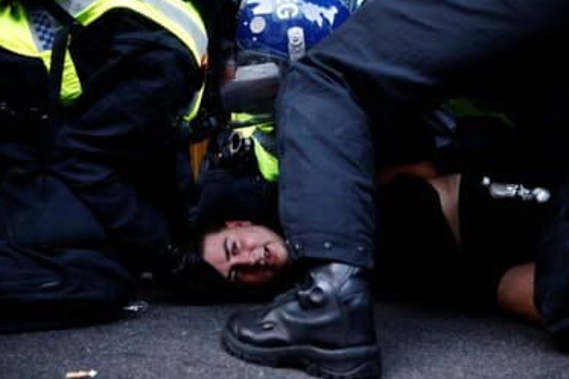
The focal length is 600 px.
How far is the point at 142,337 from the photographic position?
1179mm

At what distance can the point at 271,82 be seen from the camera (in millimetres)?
1835

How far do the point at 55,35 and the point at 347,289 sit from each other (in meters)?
0.85

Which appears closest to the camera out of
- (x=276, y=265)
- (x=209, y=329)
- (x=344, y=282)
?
(x=344, y=282)

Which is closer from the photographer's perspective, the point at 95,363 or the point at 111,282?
the point at 95,363

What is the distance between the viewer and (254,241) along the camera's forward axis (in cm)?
159

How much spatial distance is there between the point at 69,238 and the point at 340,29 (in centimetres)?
71

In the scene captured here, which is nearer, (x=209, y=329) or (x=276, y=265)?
(x=209, y=329)

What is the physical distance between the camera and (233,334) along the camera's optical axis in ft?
3.46

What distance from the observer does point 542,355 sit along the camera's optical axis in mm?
1109

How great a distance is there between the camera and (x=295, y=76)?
1.05 metres

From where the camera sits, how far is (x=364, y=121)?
0.99 m

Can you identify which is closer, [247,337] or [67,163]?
[247,337]

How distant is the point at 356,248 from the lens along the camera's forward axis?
940 millimetres

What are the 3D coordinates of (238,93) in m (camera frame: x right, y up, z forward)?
(-0.14, 0.29, 1.84)

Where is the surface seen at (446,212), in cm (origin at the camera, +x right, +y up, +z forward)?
(40, -6, 147)

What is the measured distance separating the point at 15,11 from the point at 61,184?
0.40m

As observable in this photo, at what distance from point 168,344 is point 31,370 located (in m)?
0.26

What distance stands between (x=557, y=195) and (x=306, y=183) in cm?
48

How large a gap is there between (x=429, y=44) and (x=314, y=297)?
0.44 meters

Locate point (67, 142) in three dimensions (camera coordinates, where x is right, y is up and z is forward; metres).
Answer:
(-0.47, 0.10, 1.31)

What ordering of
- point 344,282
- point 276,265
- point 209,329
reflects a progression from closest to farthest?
point 344,282, point 209,329, point 276,265

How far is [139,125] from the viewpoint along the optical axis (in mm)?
1316
